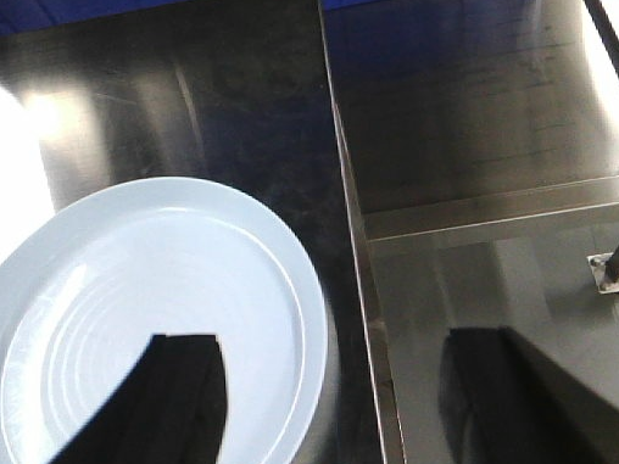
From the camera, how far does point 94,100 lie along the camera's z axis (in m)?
0.39

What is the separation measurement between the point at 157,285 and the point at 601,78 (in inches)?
28.96

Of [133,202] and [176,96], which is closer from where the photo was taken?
[133,202]

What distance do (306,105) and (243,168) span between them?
0.182ft

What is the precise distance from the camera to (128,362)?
0.999 ft

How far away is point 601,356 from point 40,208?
0.96 metres

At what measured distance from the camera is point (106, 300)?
32.0 centimetres

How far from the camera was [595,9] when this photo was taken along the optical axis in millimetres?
885

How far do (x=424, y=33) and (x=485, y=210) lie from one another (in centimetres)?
34.1

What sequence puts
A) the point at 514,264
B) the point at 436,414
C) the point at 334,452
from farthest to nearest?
the point at 514,264 > the point at 436,414 > the point at 334,452

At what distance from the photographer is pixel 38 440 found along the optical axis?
0.29m

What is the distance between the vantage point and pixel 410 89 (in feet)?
2.90

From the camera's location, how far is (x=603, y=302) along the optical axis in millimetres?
1075

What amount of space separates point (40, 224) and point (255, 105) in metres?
0.14

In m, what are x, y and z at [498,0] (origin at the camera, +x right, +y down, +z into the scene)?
(0.295, -0.361, 0.931)

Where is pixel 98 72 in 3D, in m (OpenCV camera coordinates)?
(-0.140, -0.107, 0.405)

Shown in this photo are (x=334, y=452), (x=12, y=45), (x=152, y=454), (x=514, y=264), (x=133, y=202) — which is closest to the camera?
(x=152, y=454)

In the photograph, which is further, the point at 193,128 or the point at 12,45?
the point at 12,45

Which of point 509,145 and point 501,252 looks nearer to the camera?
point 509,145

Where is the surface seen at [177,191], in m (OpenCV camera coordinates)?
(-0.071, -0.022, 0.327)

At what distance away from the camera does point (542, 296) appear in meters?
1.10

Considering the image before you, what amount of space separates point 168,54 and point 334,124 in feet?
0.43

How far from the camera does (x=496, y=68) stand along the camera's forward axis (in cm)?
86.9
